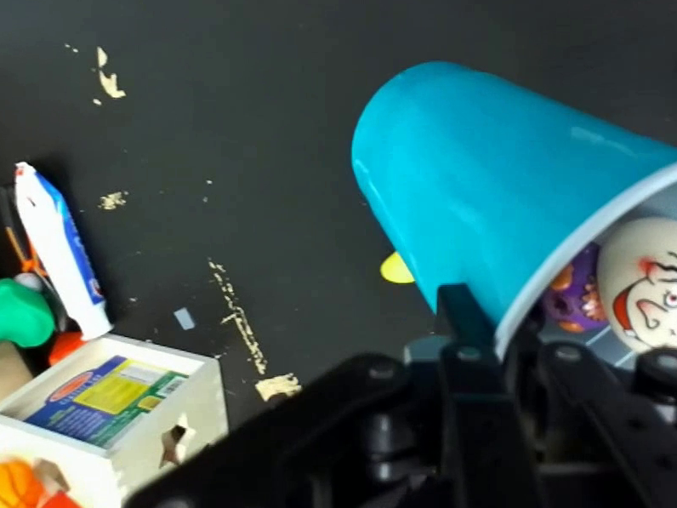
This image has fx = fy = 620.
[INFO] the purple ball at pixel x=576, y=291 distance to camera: 0.189 m.
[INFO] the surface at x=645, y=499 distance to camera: 0.079 m.
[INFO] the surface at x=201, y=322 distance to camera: 0.595 m.
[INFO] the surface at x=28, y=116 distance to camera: 0.563 m.
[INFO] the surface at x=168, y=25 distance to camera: 0.462 m.
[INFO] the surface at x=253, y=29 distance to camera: 0.435 m.
